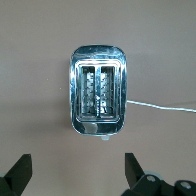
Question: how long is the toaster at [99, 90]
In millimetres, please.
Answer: roughly 243 mm

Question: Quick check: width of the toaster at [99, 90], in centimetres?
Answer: roughly 15.4 cm

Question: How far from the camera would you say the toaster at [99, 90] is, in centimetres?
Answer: roughly 42.6 cm

